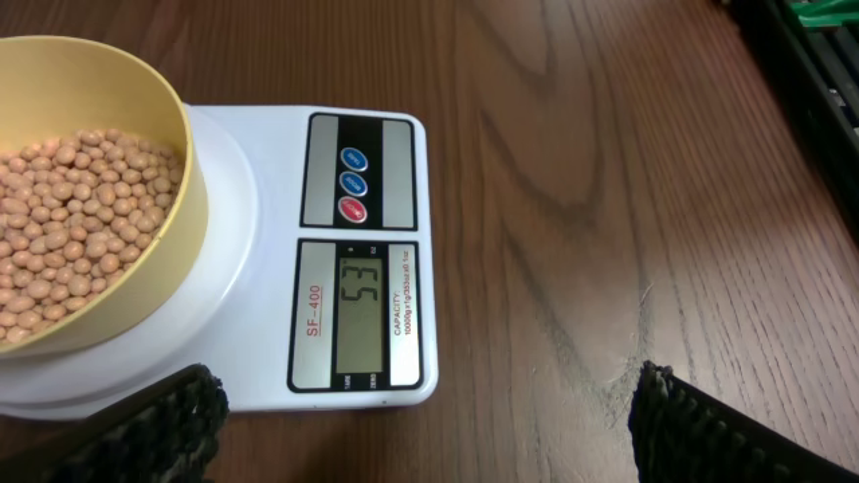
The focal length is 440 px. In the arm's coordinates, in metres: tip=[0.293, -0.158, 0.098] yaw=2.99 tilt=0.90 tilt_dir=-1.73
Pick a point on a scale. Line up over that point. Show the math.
Scale: at (299, 309)
Spot straight below the gripper: (425, 422)
Gap right in the image ~ -0.054 m
Gap up in the image ~ 0.044 m
Image right, in the arm's axes = (cos(yaw), sin(yaw)) = (cos(2.99), sin(2.99)) = (-0.989, 0.151)
Image up, in the arm's axes = (-sin(yaw), cos(yaw)) = (-0.151, -0.989)
Move = gap right * image right + gap up * image up = -0.054 * (-0.989, 0.151) + 0.044 * (-0.151, -0.989) = (0.047, -0.052) m
Goal = tip + move = (0.293, -0.158) + (0.047, -0.052) = (0.340, -0.210) m
Length of the move = sqrt(0.047**2 + (-0.052)**2) = 0.070 m
Already lined up (within 0.02 m)? 0.070 >= 0.02, so no
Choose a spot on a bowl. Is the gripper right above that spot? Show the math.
Bowl: at (75, 85)
Spot straight below the gripper: (425, 422)
Gap right in the image ~ -0.144 m
Gap up in the image ~ 0.121 m
Image right, in the arm's axes = (cos(yaw), sin(yaw)) = (cos(2.99), sin(2.99)) = (-0.989, 0.151)
Image up, in the arm's axes = (-sin(yaw), cos(yaw)) = (-0.151, -0.989)
Move = gap right * image right + gap up * image up = -0.144 * (-0.989, 0.151) + 0.121 * (-0.151, -0.989) = (0.124, -0.141) m
Goal = tip + move = (0.293, -0.158) + (0.124, -0.141) = (0.417, -0.299) m
Length of the move = sqrt(0.124**2 + (-0.141)**2) = 0.188 m
Lined up (within 0.02 m)? 0.188 >= 0.02, so no
